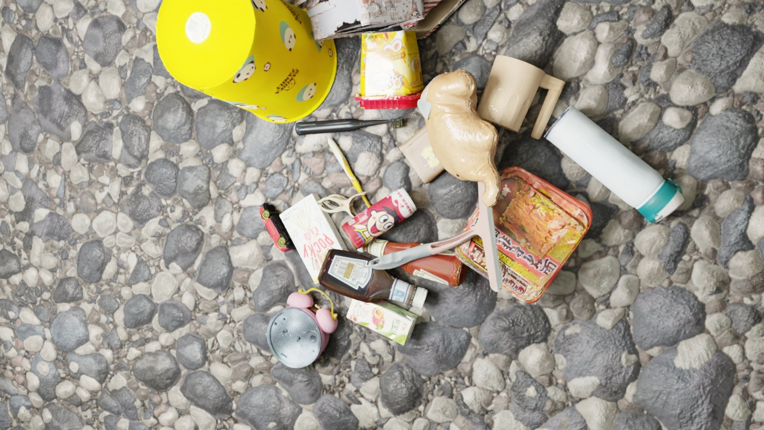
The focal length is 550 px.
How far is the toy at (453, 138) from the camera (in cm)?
87.8
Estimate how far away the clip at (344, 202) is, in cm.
102.6
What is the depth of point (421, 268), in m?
0.955
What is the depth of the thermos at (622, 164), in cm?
86.4
